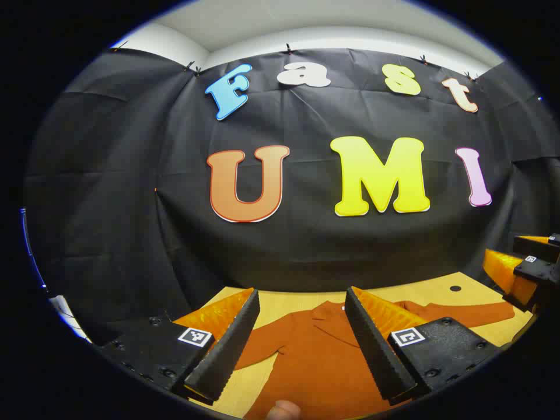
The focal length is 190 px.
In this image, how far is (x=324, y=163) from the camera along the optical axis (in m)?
0.598

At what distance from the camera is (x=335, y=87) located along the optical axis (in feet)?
1.956

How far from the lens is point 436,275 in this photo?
19.85 inches

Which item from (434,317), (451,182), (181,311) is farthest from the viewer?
(181,311)

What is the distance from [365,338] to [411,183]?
0.628m

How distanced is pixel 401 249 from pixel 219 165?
0.752m

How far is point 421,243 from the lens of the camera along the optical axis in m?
0.505

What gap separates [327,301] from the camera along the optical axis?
0.534m

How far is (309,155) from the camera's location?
1.997 feet

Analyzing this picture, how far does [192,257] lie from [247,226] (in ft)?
1.060

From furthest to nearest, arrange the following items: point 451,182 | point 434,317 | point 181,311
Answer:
point 181,311 → point 451,182 → point 434,317

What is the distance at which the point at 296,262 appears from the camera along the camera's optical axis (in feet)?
2.029

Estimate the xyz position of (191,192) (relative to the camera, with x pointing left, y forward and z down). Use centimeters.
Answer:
(35.1, 67.8, -8.0)

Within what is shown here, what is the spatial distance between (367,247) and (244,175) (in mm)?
513

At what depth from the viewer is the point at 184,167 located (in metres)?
0.684

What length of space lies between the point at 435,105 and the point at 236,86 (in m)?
0.911

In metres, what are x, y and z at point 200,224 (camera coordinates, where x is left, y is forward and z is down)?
(0.307, 0.674, 0.063)

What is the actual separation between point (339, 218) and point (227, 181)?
424mm

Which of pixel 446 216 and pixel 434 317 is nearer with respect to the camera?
pixel 434 317

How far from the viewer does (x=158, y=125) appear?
67.1 centimetres

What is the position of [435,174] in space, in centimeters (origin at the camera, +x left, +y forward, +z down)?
(-55.2, 48.9, -15.2)
